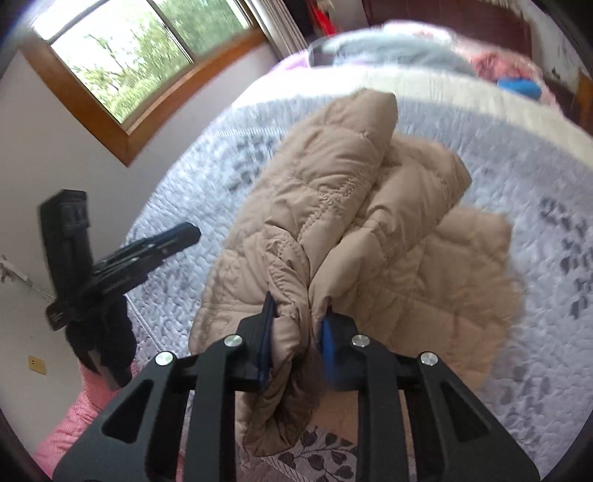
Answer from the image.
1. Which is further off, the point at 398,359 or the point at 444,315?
point at 444,315
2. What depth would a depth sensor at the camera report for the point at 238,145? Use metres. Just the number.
0.478
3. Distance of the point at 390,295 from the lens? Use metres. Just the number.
0.185
